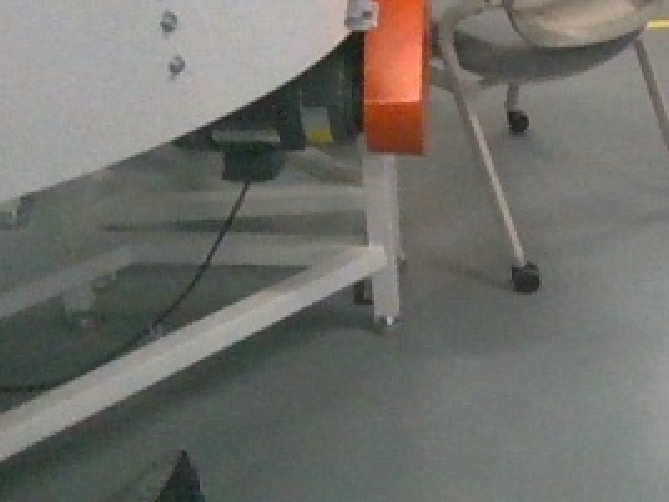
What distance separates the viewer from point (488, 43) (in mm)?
1779

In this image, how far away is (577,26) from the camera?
5.683 feet

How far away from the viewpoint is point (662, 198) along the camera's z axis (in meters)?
2.143

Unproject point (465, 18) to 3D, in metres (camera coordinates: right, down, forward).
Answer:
(0.231, -0.410, 1.771)

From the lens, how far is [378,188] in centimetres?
169.3

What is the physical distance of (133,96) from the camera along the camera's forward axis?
1.100 m

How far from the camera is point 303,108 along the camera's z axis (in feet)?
4.791

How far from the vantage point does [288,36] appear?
4.130 feet

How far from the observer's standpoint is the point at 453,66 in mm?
1822

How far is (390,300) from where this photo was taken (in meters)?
1.803
